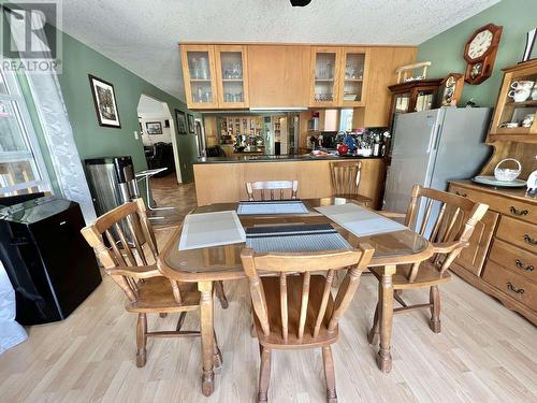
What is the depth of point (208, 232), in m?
1.121
